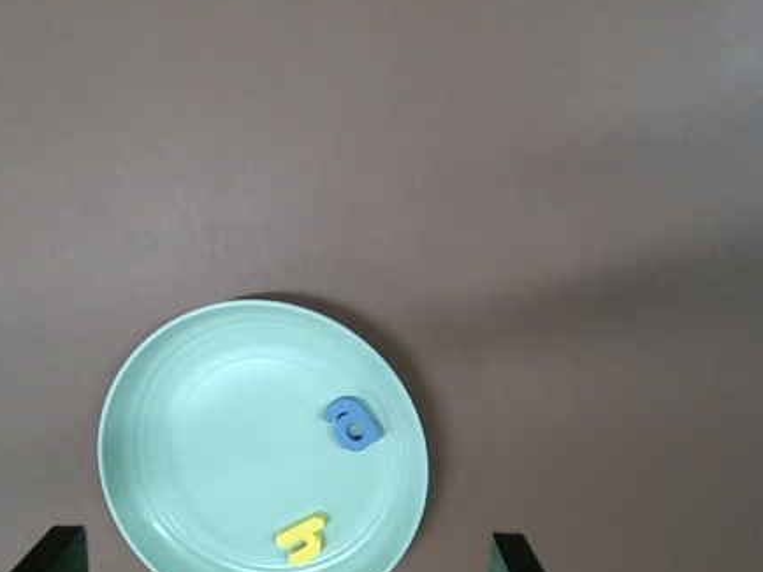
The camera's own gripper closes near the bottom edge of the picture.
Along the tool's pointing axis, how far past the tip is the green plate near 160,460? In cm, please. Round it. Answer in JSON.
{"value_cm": 26}
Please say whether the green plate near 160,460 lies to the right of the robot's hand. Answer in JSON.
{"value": false}
